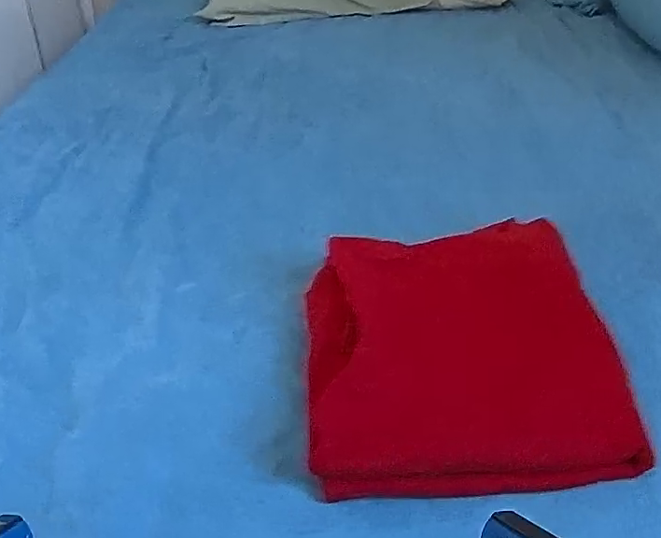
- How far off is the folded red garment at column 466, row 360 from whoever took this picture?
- It's about 51.7 cm away.
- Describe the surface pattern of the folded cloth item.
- It is a plain, solid red with no visible print.
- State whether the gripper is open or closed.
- The gripper is open, with its two tips far apart at the bottom edge.
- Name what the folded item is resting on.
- A blue bed cover
